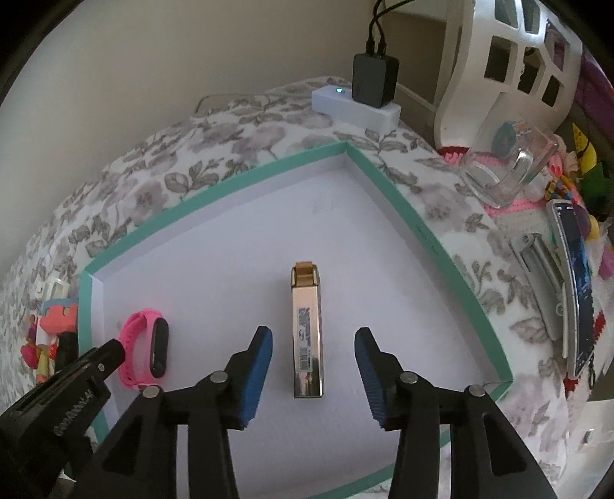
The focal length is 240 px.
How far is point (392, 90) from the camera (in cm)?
20.9
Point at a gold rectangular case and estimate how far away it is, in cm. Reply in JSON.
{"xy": [305, 292], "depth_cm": 13.8}
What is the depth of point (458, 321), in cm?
14.1
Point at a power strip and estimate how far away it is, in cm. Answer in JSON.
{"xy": [357, 108], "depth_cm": 23.2}
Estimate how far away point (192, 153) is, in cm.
25.6
